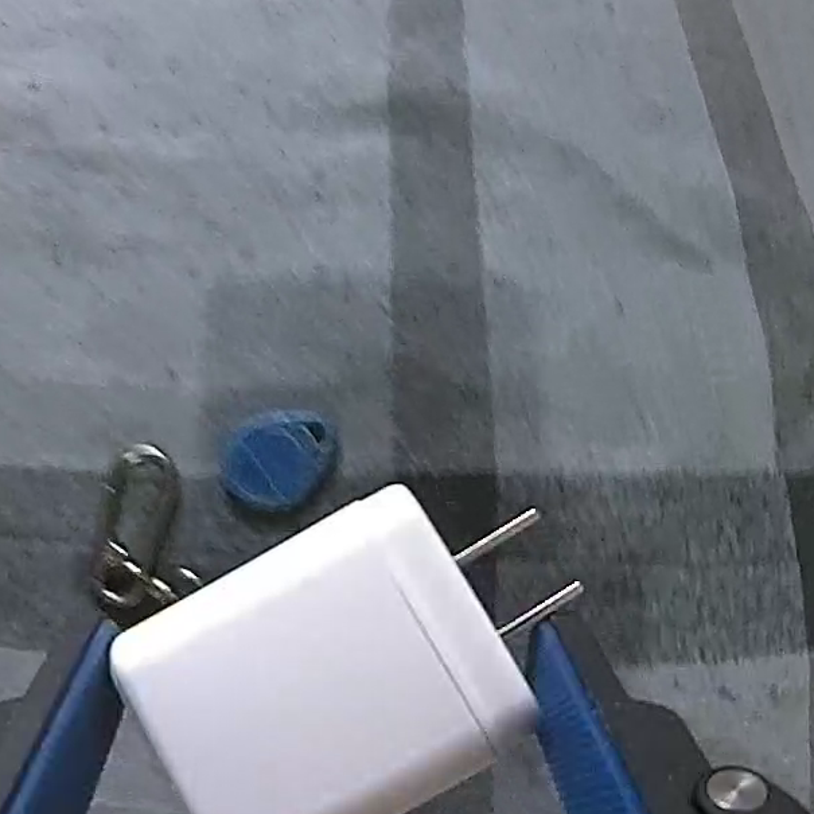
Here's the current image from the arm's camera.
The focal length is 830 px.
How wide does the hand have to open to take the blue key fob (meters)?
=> 0.032 m
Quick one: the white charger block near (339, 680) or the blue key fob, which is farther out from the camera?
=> the blue key fob
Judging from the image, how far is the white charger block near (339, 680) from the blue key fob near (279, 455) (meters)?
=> 0.126 m
